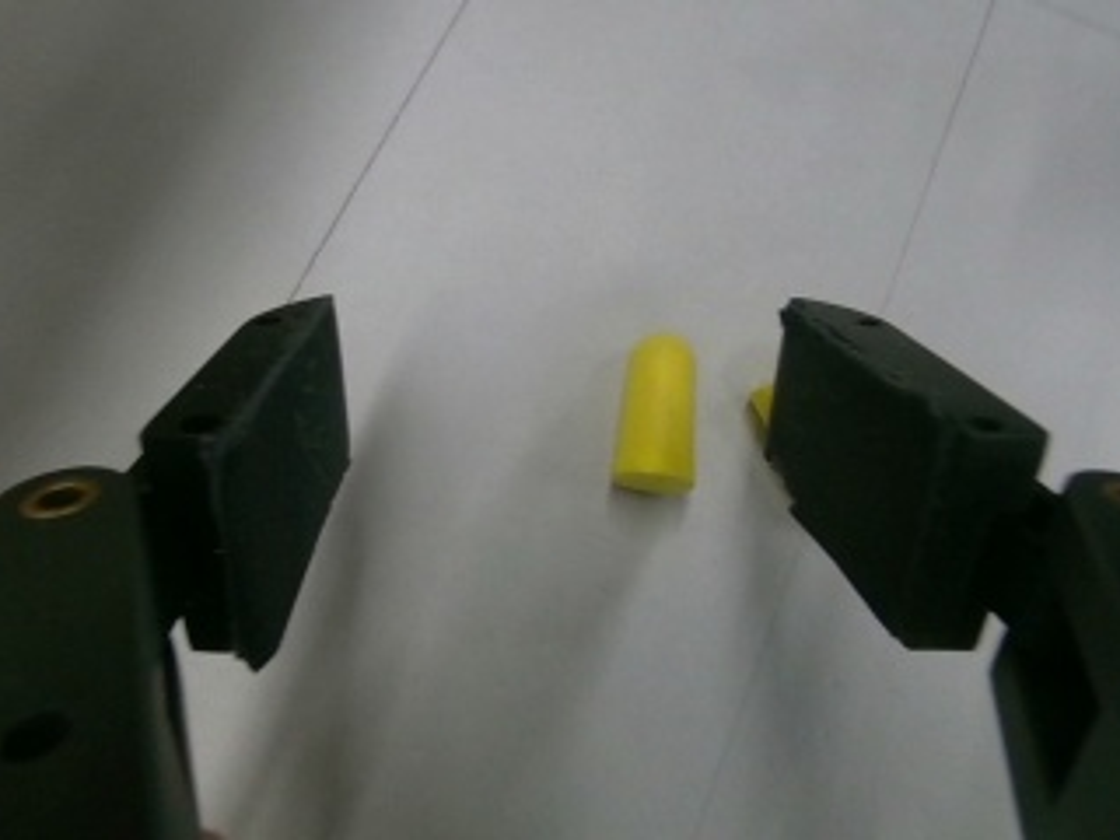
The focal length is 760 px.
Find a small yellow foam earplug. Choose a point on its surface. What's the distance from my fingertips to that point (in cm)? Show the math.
Where the fingertips would meet: at (541, 387), depth ~ 10.8 cm
Small yellow foam earplug: at (652, 467), depth ~ 11.0 cm
Ahead = object depth - fingertip depth = 11.0 - 10.8 = 0.2 cm
Right of the fingertips ~ 1.6 cm
Down from the fingertips ~ 1.1 cm
Distance = sqrt(ahead**2 + right**2 + down**2) = sqrt(0.2**2 + 1.6**2 + 1.1**2) = 2.0 cm
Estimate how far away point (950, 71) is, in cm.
14.3
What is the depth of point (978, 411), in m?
0.075
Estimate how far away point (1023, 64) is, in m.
0.145
